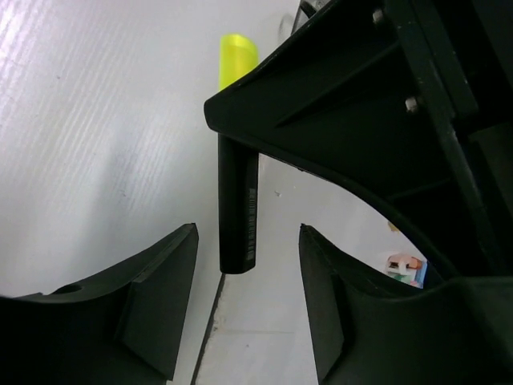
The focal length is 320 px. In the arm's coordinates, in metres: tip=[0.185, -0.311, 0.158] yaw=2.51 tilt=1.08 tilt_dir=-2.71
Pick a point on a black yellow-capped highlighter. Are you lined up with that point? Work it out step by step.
Black yellow-capped highlighter: at (240, 216)
Going straight down, the gripper lands at: (245, 231)
Offset right in the picture ≈ -0.011 m
Offset up in the picture ≈ 0.008 m
Picture right, in the arm's axes = (cos(yaw), sin(yaw)) = (cos(2.51), sin(2.51)) = (-0.807, 0.590)
Picture up, in the arm's axes = (-sin(yaw), cos(yaw)) = (-0.590, -0.807)
Move = offset right × picture right + offset up × picture up = -0.011 × (-0.807, 0.590) + 0.008 × (-0.590, -0.807) = (0.004, -0.013) m
Target = tip + move = (0.185, -0.311) + (0.004, -0.013) = (0.189, -0.324) m
Length of the move = √(0.004² + (-0.013)²) = 0.014 m
Lined up (within 0.02 m)? 0.014 < 0.02, so yes
